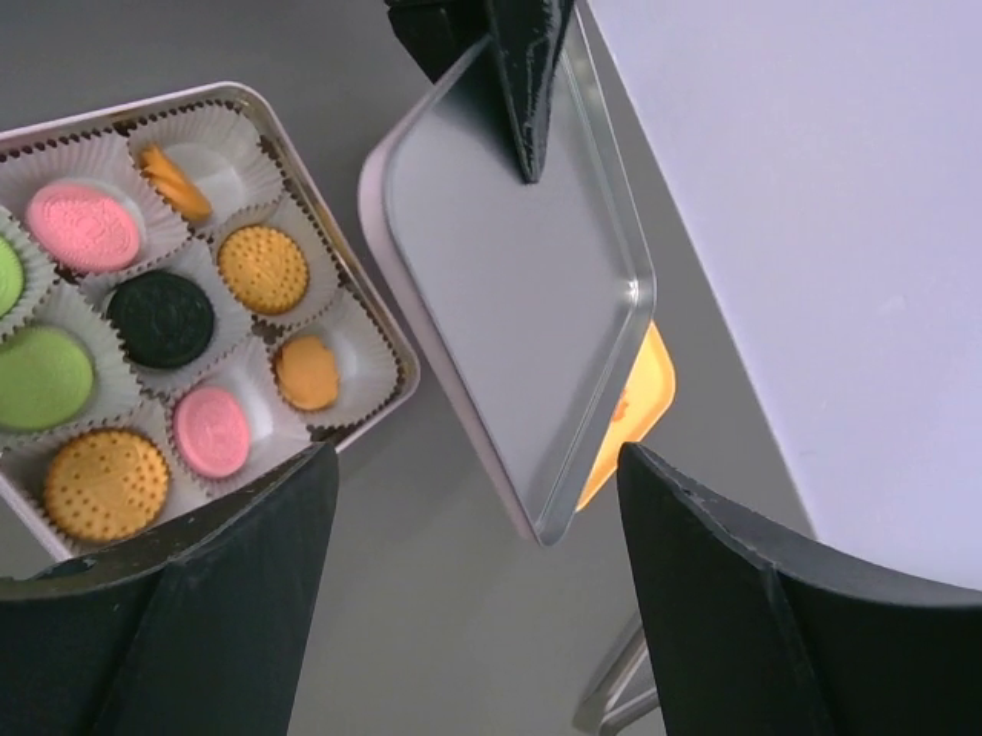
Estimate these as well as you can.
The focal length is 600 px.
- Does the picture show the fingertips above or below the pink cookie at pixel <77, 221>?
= Below
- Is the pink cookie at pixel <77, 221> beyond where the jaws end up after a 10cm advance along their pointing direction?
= Yes
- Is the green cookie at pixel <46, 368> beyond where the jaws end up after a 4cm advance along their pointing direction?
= Yes
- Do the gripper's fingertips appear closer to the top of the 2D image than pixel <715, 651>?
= Yes
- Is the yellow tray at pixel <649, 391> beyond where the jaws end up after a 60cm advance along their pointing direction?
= No
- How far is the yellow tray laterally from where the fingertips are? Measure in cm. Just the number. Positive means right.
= 15.5
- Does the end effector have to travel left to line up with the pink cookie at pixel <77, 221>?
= Yes
